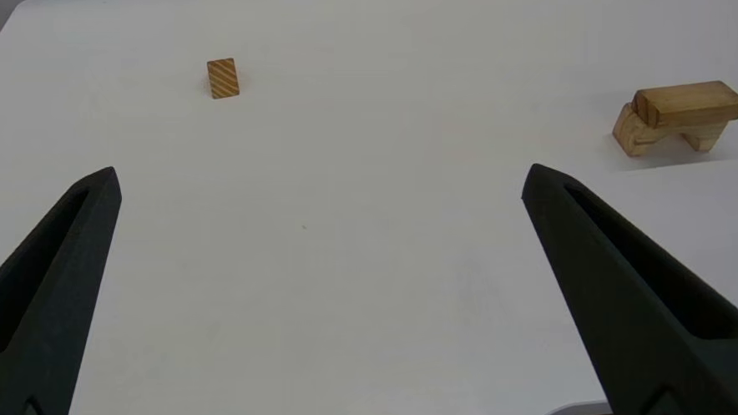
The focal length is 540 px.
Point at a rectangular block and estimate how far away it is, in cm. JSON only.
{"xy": [703, 103], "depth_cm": 36.5}
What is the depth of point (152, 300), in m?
0.342
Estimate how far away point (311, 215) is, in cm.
38.3
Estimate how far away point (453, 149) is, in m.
0.420
